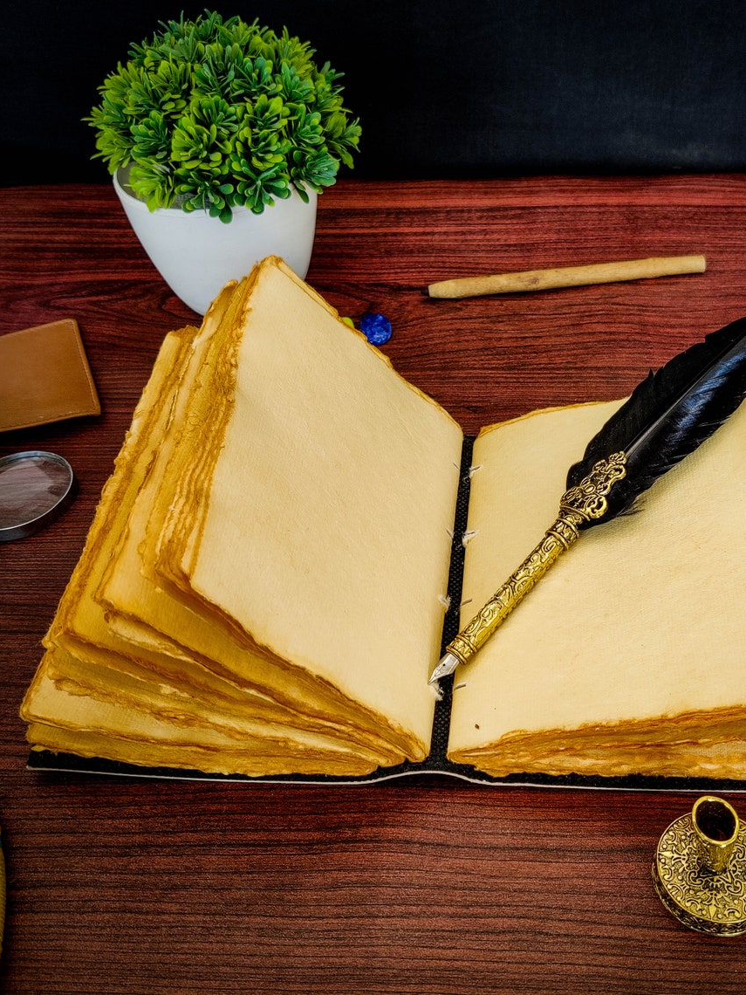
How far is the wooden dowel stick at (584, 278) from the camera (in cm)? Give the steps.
Opposite edges: (428, 293), (705, 261)
True size ~ 15.0 cm
Size in the image = sqrt((705 - 428)**2 + (293 - 261)**2) = 279 px
Focal length ~ 1110 px
Depth = focal length * true size / size in the image = 1110 * 15.0 / 279 = 59.7 cm
